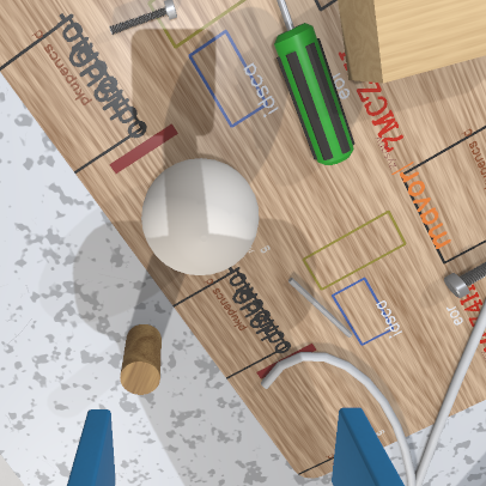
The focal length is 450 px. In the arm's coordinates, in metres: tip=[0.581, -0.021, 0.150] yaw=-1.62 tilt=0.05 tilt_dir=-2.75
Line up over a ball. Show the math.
Ball: pixel (200, 217)
Where the gripper would land: (196, 250)
Gap right in the image: about 0.001 m
Gap up in the image: about 0.016 m
Image right, in the arm's axes = (cos(yaw), sin(yaw)) = (cos(-1.62), sin(-1.62)) = (-0.049, -0.999)
Image up, in the arm's axes = (-sin(yaw), cos(yaw)) = (0.999, -0.049)
Move = gap right * image right + gap up * image up = 0.001 * (-0.049, -0.999) + 0.016 * (0.999, -0.049) = (0.016, -0.002) m
Goal = tip + move = (0.581, -0.021) + (0.016, -0.002) = (0.597, -0.023) m
Length of the move = sqrt(0.016^2 + (-0.002)^2) = 0.016 m
Lined up before moving (within 0.02 m)? 0.016 < 0.02, so yes
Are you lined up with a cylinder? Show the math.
Cylinder: pixel (141, 360)
Where the gripper would land: (196, 250)
Gap right in the image: about -0.032 m
Gap up in the image: about -0.080 m
Image right, in the arm's axes = (cos(yaw), sin(yaw)) = (cos(-1.62), sin(-1.62)) = (-0.049, -0.999)
Image up, in the arm's axes = (-sin(yaw), cos(yaw)) = (0.999, -0.049)
Move = gap right * image right + gap up * image up = -0.032 * (-0.049, -0.999) + (-0.080) * (0.999, -0.049) = (-0.078, 0.036) m
Goal = tip + move = (0.581, -0.021) + (-0.078, 0.036) = (0.503, 0.015) m
Length of the move = sqrt((-0.078)^2 + 0.036^2) = 0.086 m
Lined up (within 0.02 m)? 0.086 >= 0.02, so no
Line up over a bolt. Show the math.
Bolt: pixel (147, 17)
Where the gripper would land: (196, 250)
Gap right in the image: about -0.022 m
Gap up in the image: about 0.108 m
Image right, in the arm's axes = (cos(yaw), sin(yaw)) = (cos(-1.62), sin(-1.62)) = (-0.049, -0.999)
Image up, in the arm's axes = (-sin(yaw), cos(yaw)) = (0.999, -0.049)
Move = gap right * image right + gap up * image up = -0.022 * (-0.049, -0.999) + 0.108 * (0.999, -0.049) = (0.109, 0.017) m
Goal = tip + move = (0.581, -0.021) + (0.109, 0.017) = (0.690, -0.004) m
Length of the move = sqrt(0.109^2 + 0.017^2) = 0.110 m
Lined up before moving (within 0.02 m)? 0.110 >= 0.02, so no
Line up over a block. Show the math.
Block: pixel (429, 13)
Where the gripper would land: (196, 250)
Gap right in the image: about 0.105 m
Gap up in the image: about 0.104 m
Image right, in the arm's axes = (cos(yaw), sin(yaw)) = (cos(-1.62), sin(-1.62)) = (-0.049, -0.999)
Image up, in the arm's axes = (-sin(yaw), cos(yaw)) = (0.999, -0.049)
Move = gap right * image right + gap up * image up = 0.105 * (-0.049, -0.999) + 0.104 * (0.999, -0.049) = (0.099, -0.110) m
Goal = tip + move = (0.581, -0.021) + (0.099, -0.110) = (0.680, -0.131) m
Length of the move = sqrt(0.099^2 + (-0.110)^2) = 0.148 m
Lined up before moving (within 0.02 m)? 0.148 >= 0.02, so no
